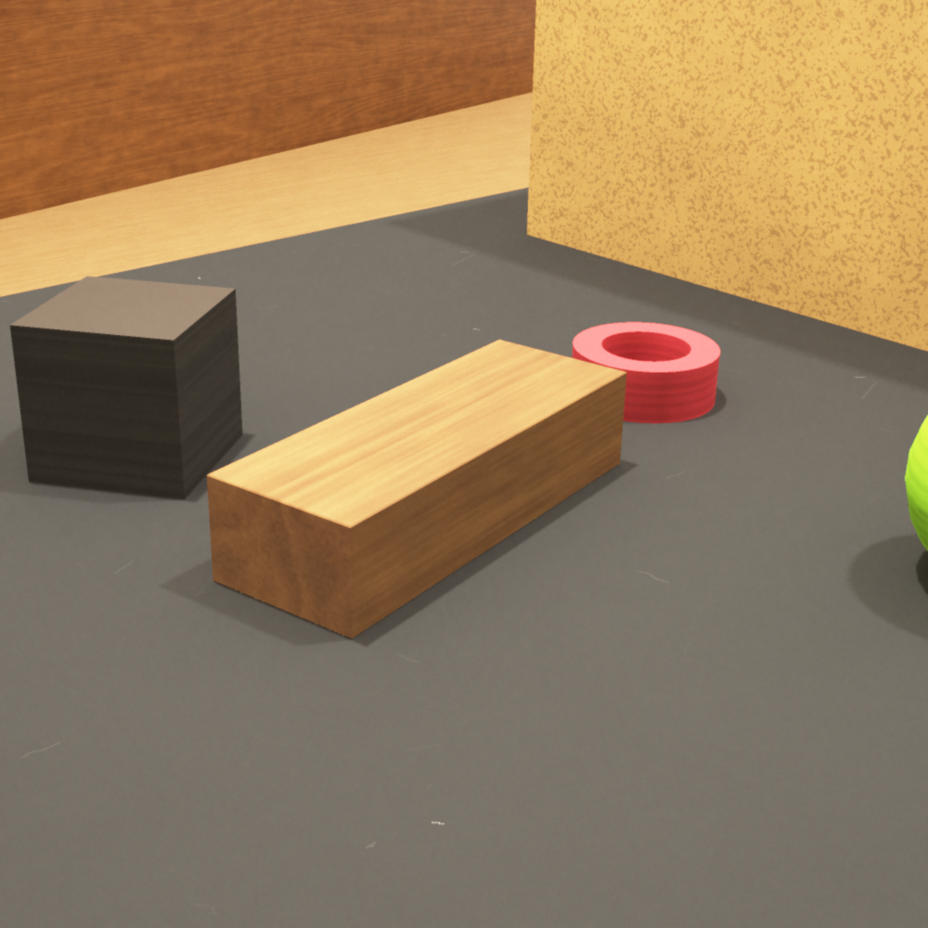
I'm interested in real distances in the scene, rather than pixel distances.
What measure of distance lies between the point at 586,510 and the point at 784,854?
0.16 m

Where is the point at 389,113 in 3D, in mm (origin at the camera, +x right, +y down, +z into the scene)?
(-279, -1310, 5212)

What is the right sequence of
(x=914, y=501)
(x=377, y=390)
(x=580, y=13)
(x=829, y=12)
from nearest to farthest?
(x=914, y=501), (x=377, y=390), (x=829, y=12), (x=580, y=13)

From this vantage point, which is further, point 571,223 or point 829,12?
point 571,223

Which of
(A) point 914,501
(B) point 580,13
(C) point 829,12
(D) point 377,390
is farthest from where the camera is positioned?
(B) point 580,13

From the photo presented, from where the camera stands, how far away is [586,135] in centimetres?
65.8

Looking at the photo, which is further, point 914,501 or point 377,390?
point 377,390

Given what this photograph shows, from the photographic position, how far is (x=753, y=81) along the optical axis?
583 millimetres

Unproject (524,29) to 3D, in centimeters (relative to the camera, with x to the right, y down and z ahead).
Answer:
(25.3, -181.2, 580.8)

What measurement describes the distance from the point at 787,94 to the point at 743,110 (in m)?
0.02

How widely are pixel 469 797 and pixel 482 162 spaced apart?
453.4 centimetres

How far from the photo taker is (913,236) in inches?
21.57

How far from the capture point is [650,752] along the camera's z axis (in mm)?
310

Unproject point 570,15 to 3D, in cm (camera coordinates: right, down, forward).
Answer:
(4.9, -20.8, 64.5)

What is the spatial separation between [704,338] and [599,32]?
19.9 centimetres

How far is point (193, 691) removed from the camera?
0.33 metres

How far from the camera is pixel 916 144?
537 mm

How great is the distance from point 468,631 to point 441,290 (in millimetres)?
287

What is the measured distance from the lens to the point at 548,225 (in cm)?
69.2

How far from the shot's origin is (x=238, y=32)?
4.47 m

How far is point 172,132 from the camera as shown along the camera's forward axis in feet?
14.27

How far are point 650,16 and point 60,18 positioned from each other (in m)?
3.66

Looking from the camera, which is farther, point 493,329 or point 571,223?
point 571,223
